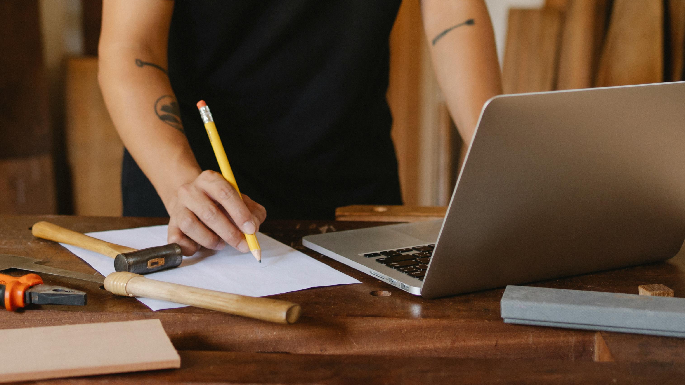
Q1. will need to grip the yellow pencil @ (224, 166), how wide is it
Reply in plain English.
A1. Probably around 0.8 centimeters.

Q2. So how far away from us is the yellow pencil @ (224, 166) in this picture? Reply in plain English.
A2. About 98.5 centimeters.

